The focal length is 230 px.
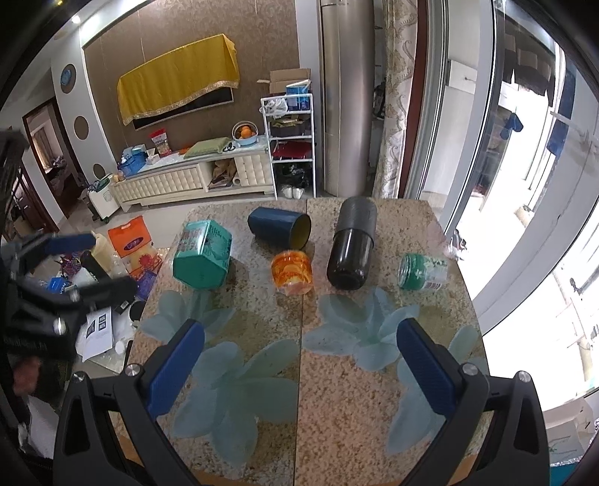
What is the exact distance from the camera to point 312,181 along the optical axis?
1.736m

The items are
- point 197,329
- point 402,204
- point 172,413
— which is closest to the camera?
point 197,329

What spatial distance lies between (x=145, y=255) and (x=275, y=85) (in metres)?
1.315

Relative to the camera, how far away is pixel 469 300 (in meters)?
0.351

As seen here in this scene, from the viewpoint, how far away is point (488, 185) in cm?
139.6

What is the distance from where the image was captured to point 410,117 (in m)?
1.171

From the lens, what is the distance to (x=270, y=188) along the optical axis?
5.999 feet

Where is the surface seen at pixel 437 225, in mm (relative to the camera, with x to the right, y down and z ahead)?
(329, -72, 486)

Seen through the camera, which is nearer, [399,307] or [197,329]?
[197,329]

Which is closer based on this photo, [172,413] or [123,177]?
[172,413]

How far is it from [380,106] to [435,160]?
56.5cm

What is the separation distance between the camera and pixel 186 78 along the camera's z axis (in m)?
1.242

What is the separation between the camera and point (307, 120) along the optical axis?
4.417 ft

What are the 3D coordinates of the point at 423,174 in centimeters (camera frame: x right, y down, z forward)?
(89.2, -59.2, 143.9)

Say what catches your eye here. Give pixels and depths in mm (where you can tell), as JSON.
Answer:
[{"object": "orange glass jar", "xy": [292, 272]}, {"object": "tall black flask", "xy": [352, 247], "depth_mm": 369}, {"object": "small green bottle", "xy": [423, 271], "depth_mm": 335}, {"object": "dark blue cup", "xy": [279, 226], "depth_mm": 420}, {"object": "green hexagonal tin", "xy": [202, 254], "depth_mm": 341}]

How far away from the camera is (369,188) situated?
175.3 cm

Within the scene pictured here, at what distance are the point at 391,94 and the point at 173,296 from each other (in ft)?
4.754

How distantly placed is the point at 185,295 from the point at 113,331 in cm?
59.4
